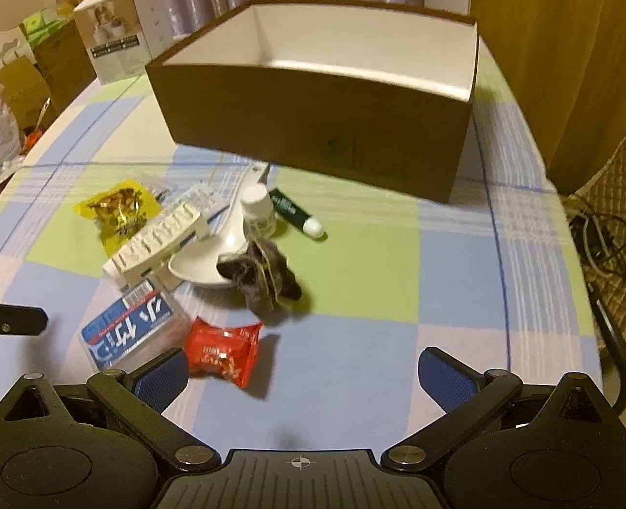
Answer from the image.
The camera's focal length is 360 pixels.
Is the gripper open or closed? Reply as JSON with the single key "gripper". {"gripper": "open"}
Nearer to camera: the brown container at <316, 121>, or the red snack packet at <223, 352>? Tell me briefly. Going with the red snack packet.
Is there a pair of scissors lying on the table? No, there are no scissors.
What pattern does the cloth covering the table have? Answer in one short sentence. It has a plaid pattern of blue, green and pale squares with thin lines.
